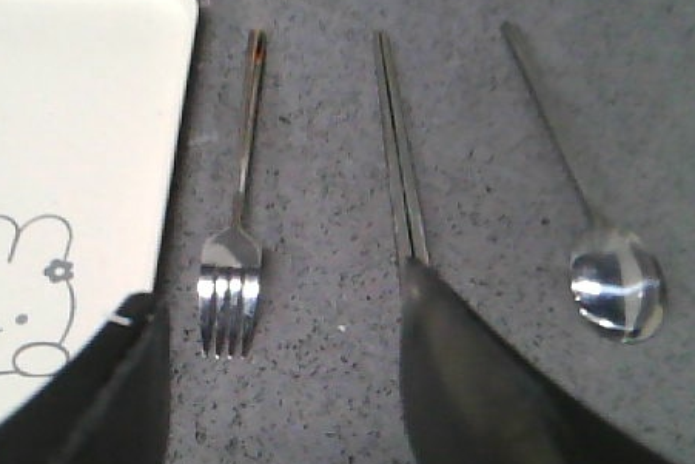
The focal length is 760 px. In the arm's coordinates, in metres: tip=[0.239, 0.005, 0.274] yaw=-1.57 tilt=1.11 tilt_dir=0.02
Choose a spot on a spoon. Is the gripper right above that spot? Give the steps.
Spoon: pixel (615, 276)
Where the gripper would land: below the picture
Offset right in the picture ≈ 0.126 m
Offset up in the picture ≈ 0.112 m
Picture right, in the arm's axes = (cos(yaw), sin(yaw)) = (cos(-1.57), sin(-1.57)) = (0.001, -1.000)
Picture up, in the arm's axes = (-sin(yaw), cos(yaw)) = (1.000, 0.001)
Move = offset right · picture right + offset up · picture up = 0.126 · (0.001, -1.000) + 0.112 · (1.000, 0.001) = (0.112, -0.126) m
Goal = tip + move = (0.239, 0.005) + (0.112, -0.126) = (0.351, -0.121) m
Distance to move = √(0.112² + (-0.126)²) = 0.169 m
Lined up (within 0.02 m)? 0.169 ≥ 0.02, so no
